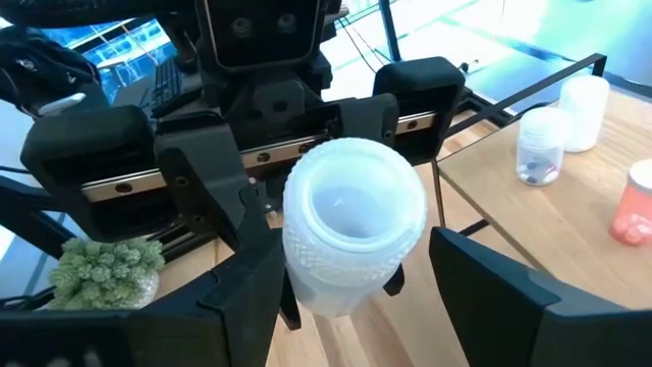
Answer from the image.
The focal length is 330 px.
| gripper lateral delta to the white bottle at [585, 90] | 7.7 inches to the right |
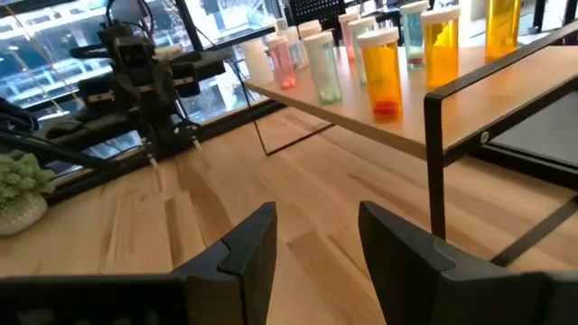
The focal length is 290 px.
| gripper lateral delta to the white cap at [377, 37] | 1.7 inches to the right |
